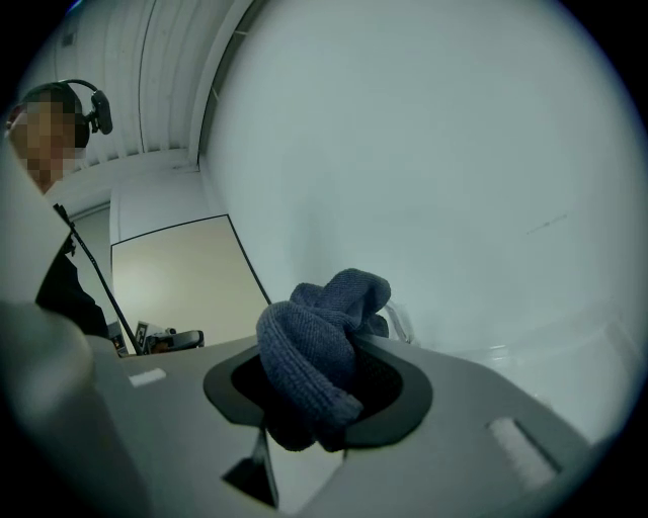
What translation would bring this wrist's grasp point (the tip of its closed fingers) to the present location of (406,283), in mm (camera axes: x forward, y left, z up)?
(234, -215, -18)

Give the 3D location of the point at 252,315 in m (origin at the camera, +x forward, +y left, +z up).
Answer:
(0.855, 0.420, -0.371)

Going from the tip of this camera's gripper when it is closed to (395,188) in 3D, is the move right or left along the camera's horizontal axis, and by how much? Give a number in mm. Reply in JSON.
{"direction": "right", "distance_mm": 171}

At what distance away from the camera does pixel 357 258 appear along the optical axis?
16.69 inches

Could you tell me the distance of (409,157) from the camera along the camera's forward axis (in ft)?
0.86

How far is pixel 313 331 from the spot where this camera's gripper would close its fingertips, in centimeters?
3.8

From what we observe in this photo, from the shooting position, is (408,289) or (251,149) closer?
(408,289)

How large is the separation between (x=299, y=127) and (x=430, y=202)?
47.0cm

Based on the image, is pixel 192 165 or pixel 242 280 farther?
pixel 192 165

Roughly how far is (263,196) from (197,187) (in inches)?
51.78

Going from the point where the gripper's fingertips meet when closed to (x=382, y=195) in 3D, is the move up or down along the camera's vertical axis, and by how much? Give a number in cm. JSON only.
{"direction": "up", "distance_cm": 19.1}

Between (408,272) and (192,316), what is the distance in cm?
103.1

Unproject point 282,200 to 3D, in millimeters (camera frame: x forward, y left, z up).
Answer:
(586, 154, 218)

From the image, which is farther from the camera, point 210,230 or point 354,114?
point 210,230

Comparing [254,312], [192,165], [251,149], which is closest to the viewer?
[251,149]

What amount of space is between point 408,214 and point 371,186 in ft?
0.37

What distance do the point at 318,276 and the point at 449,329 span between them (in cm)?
43.9

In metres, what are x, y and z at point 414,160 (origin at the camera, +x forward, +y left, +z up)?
(0.257, -0.193, 0.195)

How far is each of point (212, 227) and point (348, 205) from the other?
106.3 centimetres

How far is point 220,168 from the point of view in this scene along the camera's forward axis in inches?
40.20

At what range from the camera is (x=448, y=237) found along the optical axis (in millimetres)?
255

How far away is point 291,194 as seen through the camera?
1.787ft

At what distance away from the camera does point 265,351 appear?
0.204 feet

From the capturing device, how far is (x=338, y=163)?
0.38m

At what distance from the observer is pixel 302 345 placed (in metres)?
0.07

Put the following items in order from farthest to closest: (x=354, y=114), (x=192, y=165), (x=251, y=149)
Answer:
1. (x=192, y=165)
2. (x=251, y=149)
3. (x=354, y=114)

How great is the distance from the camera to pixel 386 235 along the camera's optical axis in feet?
1.14
